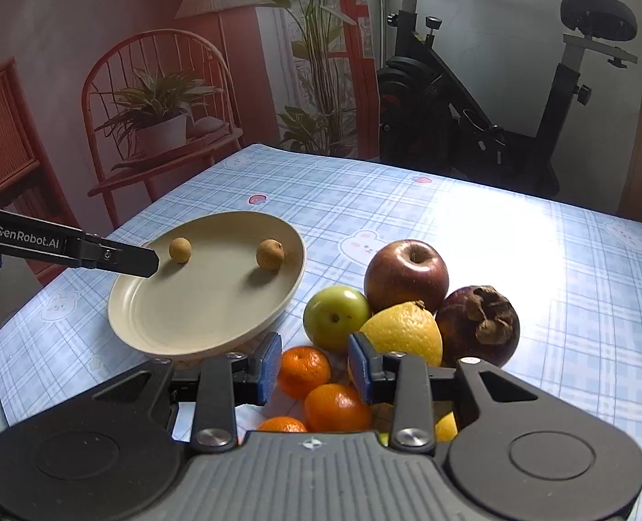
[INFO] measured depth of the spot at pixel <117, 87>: 0.646 m
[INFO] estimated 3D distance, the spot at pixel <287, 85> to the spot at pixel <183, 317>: 0.834 m
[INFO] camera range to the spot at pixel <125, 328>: 0.260 m
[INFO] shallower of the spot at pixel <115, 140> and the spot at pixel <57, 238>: the spot at pixel <57, 238>
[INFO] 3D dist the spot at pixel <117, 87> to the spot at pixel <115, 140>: 0.141 m
